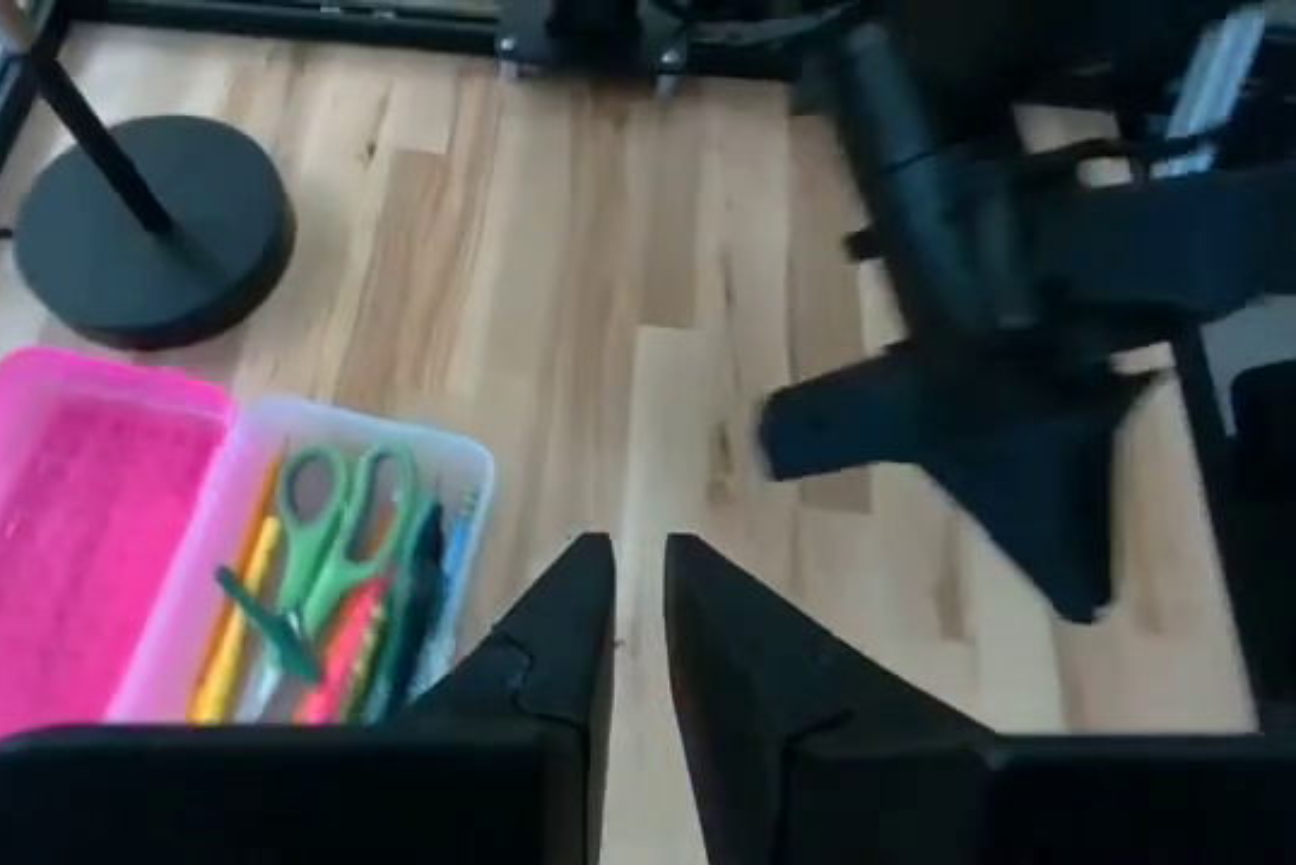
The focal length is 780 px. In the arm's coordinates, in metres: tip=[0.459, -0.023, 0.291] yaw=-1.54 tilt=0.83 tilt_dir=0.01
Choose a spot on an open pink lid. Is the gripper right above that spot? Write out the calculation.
Open pink lid: at (114, 591)
Spot straight below the gripper: (588, 764)
Gap right in the picture ≈ -0.237 m
Gap up in the picture ≈ 0.079 m
Picture right, in the arm's axes = (cos(yaw), sin(yaw)) = (cos(-1.54), sin(-1.54)) = (0.031, -1.000)
Picture up, in the arm's axes = (-sin(yaw), cos(yaw)) = (1.000, 0.031)
Move = gap right × picture right + gap up × picture up = -0.237 × (0.031, -1.000) + 0.079 × (1.000, 0.031) = (0.072, 0.239) m
Goal = tip + move = (0.459, -0.023) + (0.072, 0.239) = (0.531, 0.216) m
Distance to move = √(0.072² + 0.239²) = 0.250 m
Lined up (within 0.02 m)? 0.250 ≥ 0.02, so no
